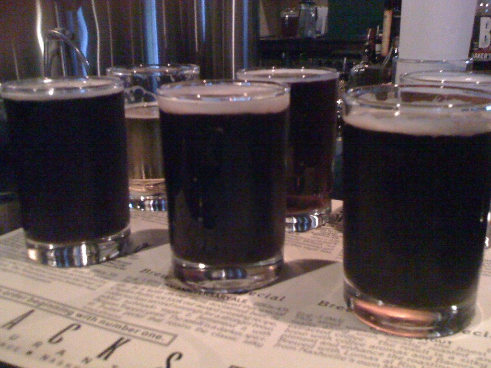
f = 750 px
depth of the thick glass base near (x=408, y=316)	31.8 cm
the glass rim near (x=223, y=97) camera depth	33.3 cm
depth reading for the glass of light colored beer near (x=146, y=128)	48.4 cm
front-most of pixel (x=453, y=9), pixel (x=27, y=207)	pixel (x=27, y=207)
